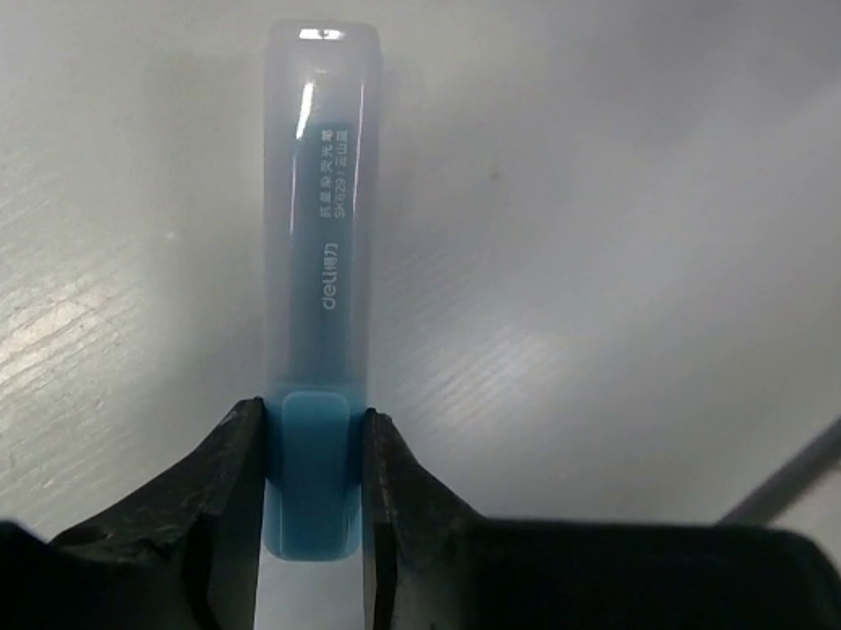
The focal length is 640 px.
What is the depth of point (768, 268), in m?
0.207
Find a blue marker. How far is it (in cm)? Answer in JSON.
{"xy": [320, 63], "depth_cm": 12.7}
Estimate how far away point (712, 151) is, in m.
0.199
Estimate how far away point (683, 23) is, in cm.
19.4
